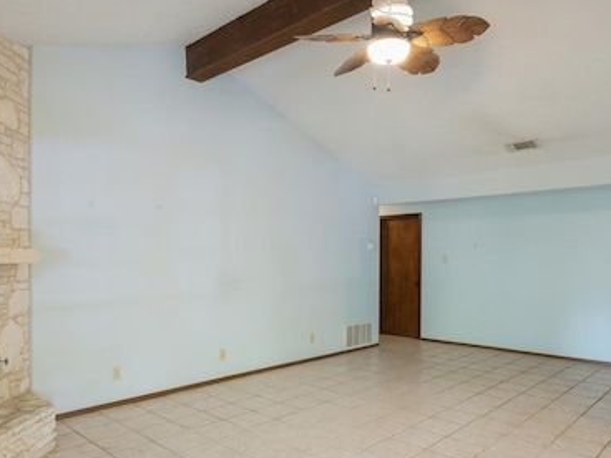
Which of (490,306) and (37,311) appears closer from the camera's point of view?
(37,311)

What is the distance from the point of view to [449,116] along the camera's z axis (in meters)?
4.84

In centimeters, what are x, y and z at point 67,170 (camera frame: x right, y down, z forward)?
(-189, -46, 396)

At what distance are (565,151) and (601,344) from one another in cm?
246

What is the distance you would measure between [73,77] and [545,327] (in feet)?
19.4

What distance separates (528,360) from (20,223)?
5616 mm

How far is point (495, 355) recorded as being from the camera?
20.1 ft

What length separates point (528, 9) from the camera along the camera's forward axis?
331cm

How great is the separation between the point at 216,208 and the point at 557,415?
3.63 meters

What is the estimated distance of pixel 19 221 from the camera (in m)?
3.64

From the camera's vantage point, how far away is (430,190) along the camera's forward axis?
20.8ft

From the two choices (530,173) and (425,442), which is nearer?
(425,442)

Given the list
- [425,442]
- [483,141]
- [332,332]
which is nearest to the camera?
[425,442]

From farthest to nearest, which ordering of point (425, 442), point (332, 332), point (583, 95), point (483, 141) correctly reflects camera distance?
point (332, 332) → point (483, 141) → point (583, 95) → point (425, 442)

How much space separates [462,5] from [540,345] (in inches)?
178

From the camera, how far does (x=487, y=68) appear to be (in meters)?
3.99

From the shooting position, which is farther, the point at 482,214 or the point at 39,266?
the point at 482,214

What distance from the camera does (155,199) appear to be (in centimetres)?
448

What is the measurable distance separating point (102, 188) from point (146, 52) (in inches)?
51.3

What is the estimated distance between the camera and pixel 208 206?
16.0ft

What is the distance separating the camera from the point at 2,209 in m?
3.50

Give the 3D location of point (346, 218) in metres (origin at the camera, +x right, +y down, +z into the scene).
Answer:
(0.56, -0.13, 6.46)

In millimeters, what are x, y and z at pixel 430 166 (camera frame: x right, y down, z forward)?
(1577, -765, 6031)
